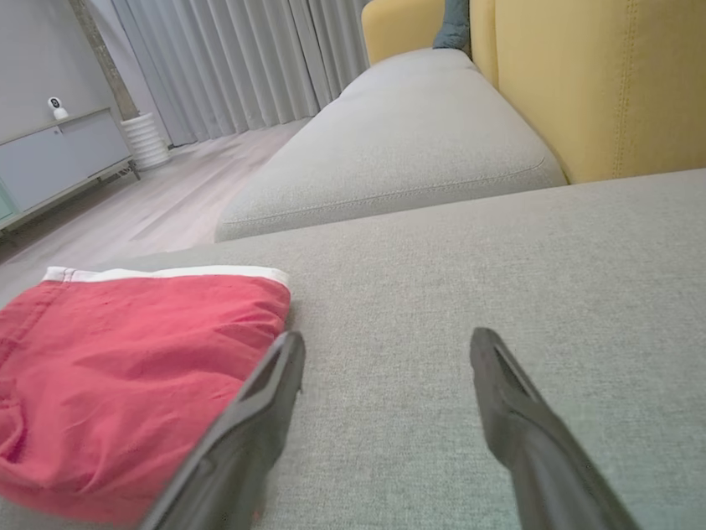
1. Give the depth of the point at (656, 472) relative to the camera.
roughly 13.5 centimetres
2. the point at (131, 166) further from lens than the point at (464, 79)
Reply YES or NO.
YES
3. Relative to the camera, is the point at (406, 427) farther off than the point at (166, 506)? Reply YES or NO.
YES
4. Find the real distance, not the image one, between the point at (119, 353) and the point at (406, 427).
roughly 13.9 centimetres
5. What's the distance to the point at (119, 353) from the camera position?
roughly 19.8 centimetres
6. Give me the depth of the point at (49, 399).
roughly 17.7 centimetres
